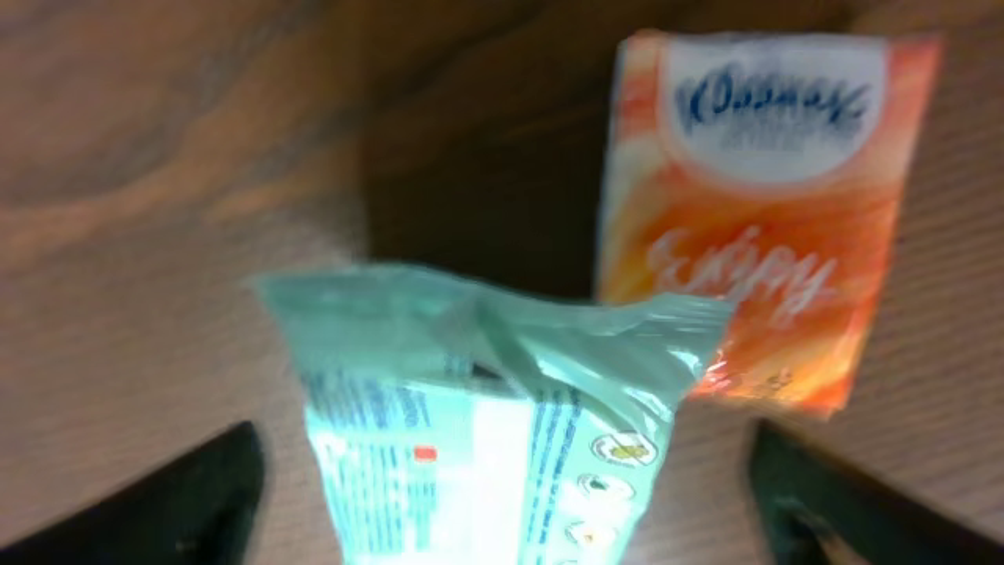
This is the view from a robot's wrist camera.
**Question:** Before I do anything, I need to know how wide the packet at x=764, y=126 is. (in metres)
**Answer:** ~0.050 m

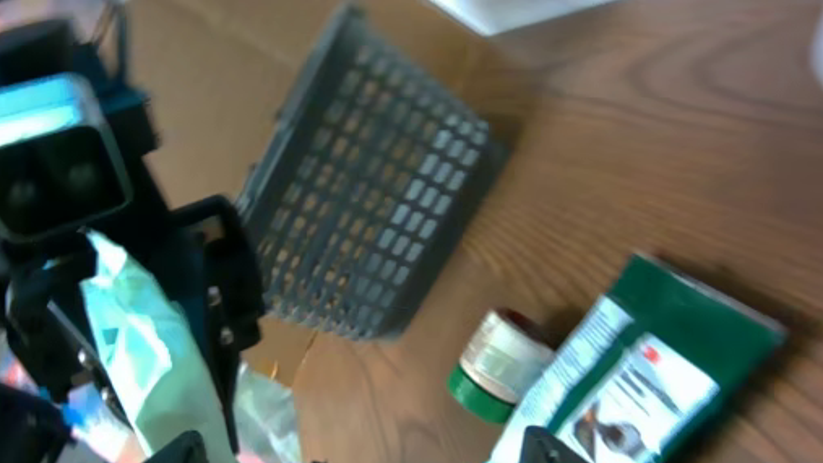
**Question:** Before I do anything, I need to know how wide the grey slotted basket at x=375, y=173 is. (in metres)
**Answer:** ~0.278 m

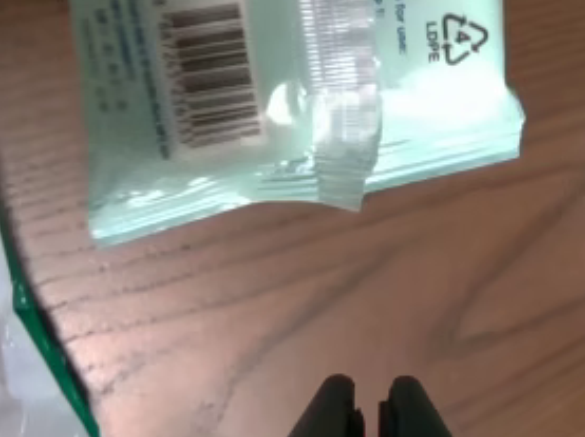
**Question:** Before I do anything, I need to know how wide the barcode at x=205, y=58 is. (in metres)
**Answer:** ~0.014 m

